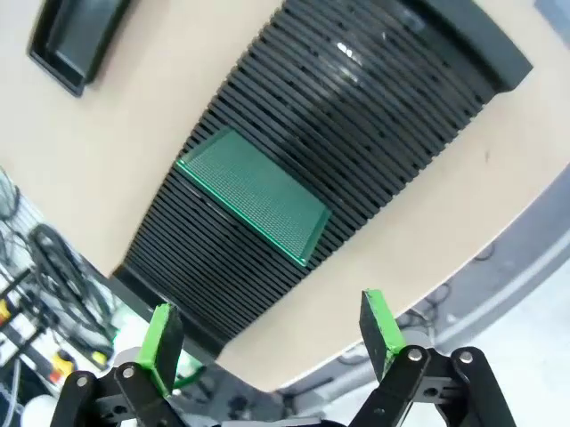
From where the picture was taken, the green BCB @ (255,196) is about twenty-five centimetres away.
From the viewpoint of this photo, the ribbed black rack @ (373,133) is twenty-five centimetres away.
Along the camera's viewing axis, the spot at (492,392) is seven centimetres out.
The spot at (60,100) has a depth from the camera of thirty-three centimetres.
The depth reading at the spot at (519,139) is twenty-four centimetres.
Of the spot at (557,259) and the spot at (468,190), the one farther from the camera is the spot at (557,259).
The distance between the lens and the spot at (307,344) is forty-one centimetres.
